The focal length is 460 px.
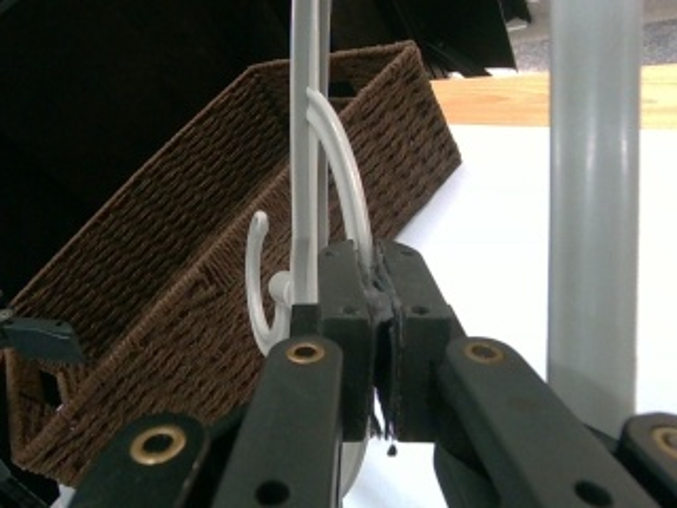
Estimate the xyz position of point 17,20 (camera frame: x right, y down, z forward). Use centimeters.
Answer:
(-65.8, -48.0, 91.8)

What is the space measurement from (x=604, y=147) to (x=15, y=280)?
4.260ft

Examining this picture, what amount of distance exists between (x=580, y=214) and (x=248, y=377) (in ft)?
0.975

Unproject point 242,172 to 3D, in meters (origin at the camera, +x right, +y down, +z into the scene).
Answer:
(-0.119, -0.100, 0.563)

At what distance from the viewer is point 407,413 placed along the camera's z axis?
3.24 inches

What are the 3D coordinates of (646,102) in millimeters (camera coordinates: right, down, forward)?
(239, -118, 361)

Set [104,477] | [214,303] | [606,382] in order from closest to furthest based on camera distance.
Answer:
1. [104,477]
2. [606,382]
3. [214,303]

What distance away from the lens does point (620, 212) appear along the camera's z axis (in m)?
0.071

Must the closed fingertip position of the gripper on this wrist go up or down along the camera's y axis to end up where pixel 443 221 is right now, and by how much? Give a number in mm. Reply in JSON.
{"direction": "up", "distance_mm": 35}

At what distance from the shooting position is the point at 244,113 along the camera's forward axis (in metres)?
0.544

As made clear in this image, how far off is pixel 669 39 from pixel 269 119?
52.27 inches

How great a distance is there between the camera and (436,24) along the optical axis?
158.0 centimetres

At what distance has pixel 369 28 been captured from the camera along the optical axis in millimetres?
1481

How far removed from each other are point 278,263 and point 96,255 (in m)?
0.277

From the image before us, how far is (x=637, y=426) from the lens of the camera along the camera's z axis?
61 mm

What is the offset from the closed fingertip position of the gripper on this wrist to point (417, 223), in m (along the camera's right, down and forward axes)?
(0.061, -0.034, 0.277)

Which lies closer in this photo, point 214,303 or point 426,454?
point 426,454

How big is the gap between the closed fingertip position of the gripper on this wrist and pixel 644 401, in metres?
0.190

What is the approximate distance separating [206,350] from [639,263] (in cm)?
27.2

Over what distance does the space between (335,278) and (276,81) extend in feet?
1.559

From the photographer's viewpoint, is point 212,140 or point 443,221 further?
point 212,140

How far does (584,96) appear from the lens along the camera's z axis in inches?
2.83

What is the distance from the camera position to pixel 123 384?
10.89 inches

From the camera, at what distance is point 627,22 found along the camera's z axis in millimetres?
70

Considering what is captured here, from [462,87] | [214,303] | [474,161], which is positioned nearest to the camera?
[214,303]

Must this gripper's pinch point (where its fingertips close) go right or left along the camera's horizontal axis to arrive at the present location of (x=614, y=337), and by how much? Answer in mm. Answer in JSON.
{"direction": "right", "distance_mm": 37}

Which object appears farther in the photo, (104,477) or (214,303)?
(214,303)
